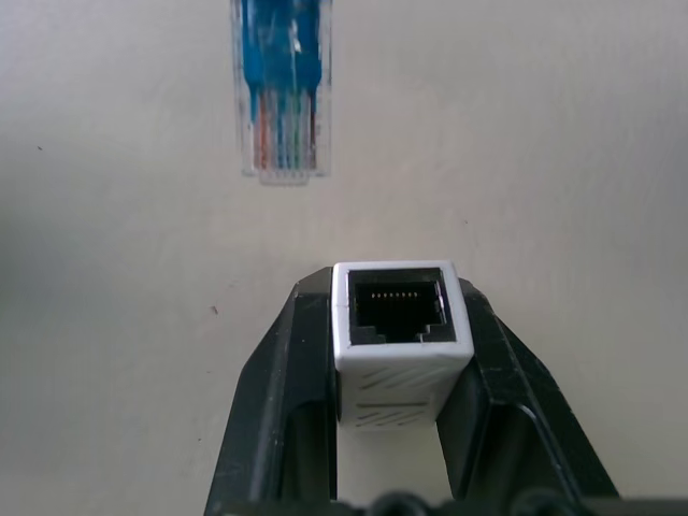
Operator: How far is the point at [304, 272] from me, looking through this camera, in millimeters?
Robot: Somewhere near 105 mm.
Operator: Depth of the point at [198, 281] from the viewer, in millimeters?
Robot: It's 104 mm away.
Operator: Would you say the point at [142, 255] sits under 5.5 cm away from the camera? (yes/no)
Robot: no
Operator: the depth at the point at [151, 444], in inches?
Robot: The depth is 3.5 in.
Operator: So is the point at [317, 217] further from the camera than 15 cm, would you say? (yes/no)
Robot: no
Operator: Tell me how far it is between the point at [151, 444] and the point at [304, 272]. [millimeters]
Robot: About 50 mm.
